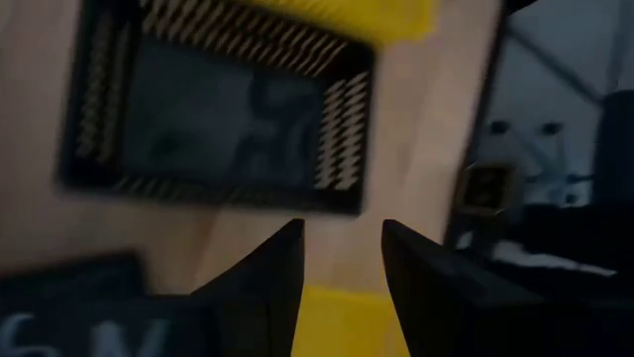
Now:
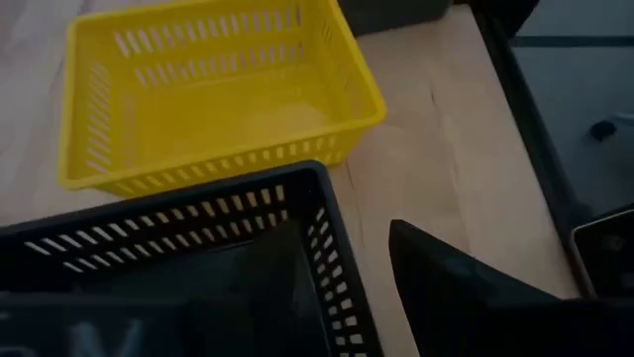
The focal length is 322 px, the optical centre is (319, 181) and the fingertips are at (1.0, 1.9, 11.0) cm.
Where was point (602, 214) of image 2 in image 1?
[490, 163]
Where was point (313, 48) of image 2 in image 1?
out of view
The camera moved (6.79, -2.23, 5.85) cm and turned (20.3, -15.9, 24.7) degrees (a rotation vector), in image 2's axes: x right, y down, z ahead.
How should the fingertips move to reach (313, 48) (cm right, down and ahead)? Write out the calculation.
Same point in image 1: out of view, so can't triangulate
Depth ≈ 24.3 cm
Right of the camera = (x - centre x) × depth / focal length = (313 - 319) × 24.3 / 322 = -0.5 cm
Down from the camera = (y - centre y) × depth / focal length = (48 - 181) × 24.3 / 322 = -10.0 cm
Offset = (right, down, depth) - fingertips = (-0.5, -10.0, 24.3) - (1.0, 1.9, 11.0) = (-1.5, -11.9, 13.3) cm
Between the fingers? no
